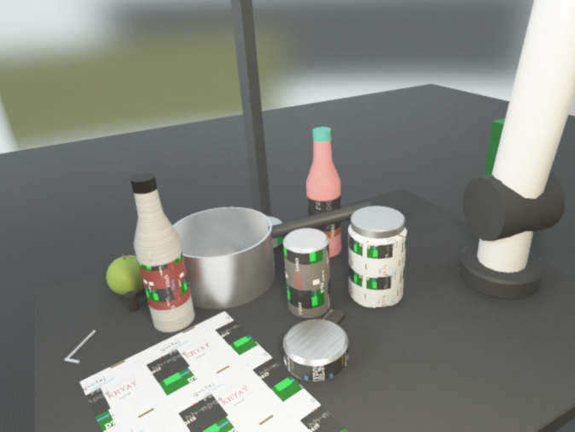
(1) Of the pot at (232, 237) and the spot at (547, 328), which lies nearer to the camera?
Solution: spot at (547, 328)
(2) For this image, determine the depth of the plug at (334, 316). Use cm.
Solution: 66.3
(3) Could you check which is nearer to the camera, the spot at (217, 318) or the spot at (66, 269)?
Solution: spot at (217, 318)
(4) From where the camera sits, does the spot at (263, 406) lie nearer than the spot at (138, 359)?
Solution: Yes.
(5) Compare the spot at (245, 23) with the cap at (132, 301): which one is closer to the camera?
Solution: cap at (132, 301)
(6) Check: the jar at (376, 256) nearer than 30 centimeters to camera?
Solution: No.
